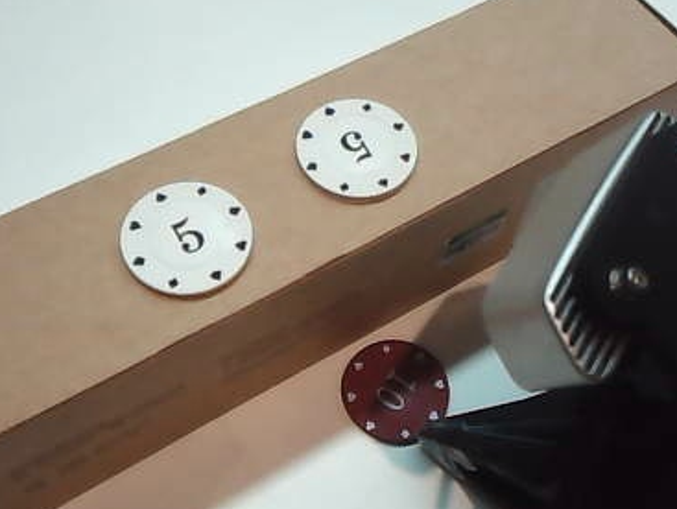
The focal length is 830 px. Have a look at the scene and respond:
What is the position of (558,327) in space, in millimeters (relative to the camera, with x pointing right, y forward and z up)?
(44, 167, -15)

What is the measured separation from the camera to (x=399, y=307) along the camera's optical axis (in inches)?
12.00

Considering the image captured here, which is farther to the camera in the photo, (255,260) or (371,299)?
(371,299)

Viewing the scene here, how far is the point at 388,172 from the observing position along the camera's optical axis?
0.261 meters

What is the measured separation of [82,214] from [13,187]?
0.322 feet

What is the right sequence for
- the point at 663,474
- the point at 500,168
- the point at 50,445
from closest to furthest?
the point at 663,474, the point at 50,445, the point at 500,168

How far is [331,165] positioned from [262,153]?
0.072 ft

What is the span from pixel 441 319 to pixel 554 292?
14.6 cm

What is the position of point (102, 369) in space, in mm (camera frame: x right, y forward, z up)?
(-64, 224, -31)

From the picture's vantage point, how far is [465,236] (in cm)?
28.9

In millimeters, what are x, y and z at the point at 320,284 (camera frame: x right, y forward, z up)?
(-6, 253, -9)

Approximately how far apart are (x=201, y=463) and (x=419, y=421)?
77 mm

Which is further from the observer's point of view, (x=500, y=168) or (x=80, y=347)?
(x=500, y=168)

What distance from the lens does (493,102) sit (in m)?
0.280

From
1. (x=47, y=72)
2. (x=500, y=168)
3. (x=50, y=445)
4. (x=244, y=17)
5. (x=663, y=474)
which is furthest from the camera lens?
(x=244, y=17)

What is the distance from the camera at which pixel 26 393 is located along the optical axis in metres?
0.219

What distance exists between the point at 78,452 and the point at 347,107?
0.446ft

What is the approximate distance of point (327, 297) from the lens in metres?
0.263

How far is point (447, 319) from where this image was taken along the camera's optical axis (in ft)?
1.030

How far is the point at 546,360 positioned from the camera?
17.5cm

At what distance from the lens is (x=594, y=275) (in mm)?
169

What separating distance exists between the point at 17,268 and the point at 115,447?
6.4cm

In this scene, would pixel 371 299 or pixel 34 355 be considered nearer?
pixel 34 355
